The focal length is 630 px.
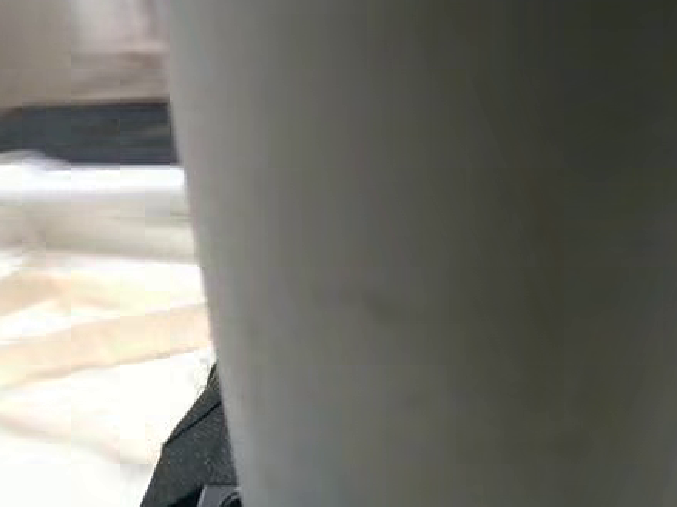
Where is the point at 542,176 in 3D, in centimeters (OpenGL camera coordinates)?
(1.4, 0.5, -4.1)

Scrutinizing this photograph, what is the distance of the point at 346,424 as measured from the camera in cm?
5.4

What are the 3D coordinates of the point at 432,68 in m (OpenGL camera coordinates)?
(0.006, 0.012, -0.039)

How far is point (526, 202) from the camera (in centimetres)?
4.1

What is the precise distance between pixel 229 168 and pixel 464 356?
23mm

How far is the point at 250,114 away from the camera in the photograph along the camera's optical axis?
4.6cm

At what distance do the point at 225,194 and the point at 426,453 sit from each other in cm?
2.7

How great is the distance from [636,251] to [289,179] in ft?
0.082

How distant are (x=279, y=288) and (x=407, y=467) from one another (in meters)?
0.019

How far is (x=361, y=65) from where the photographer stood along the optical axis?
40mm

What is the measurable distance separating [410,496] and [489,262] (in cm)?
2.4

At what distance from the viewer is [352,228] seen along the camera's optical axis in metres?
0.046

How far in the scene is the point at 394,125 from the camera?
1.63 inches

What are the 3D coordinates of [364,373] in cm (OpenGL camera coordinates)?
(0.2, -1.0, -5.1)

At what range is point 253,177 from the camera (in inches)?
1.88

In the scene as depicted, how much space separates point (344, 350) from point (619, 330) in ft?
0.069

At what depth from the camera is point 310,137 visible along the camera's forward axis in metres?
0.044

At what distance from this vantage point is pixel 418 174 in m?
0.042
